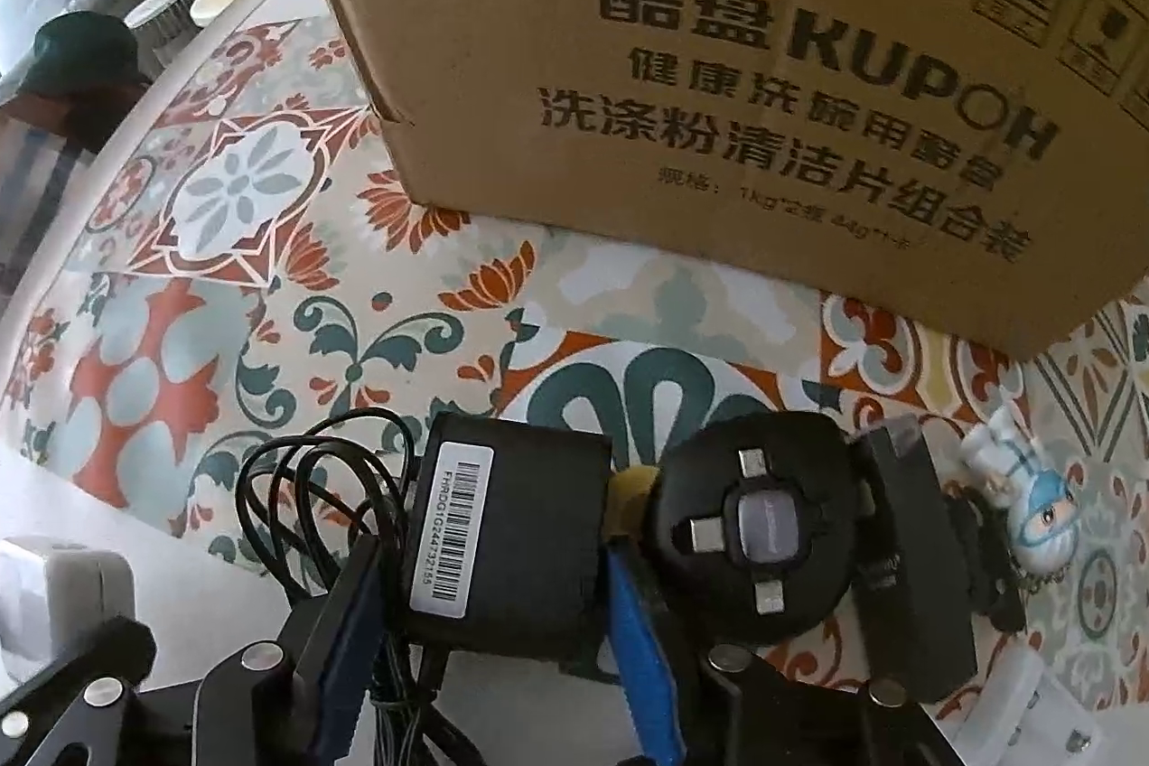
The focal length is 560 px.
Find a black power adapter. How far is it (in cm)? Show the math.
Position in the image: (504, 541)
Edge pixels: (494, 654), (521, 424)
Size in the image = sqrt((521 - 494)**2 + (654 - 424)**2) = 232 px
Actual size ~ 4.9 cm
Depth = focal length * actual size / size in the image = 560 * 4.9 / 232 = 11.8 cm
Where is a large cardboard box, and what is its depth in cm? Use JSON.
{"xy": [840, 40], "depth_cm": 7.3}
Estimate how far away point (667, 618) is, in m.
0.089
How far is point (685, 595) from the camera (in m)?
0.111
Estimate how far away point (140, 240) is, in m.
0.211
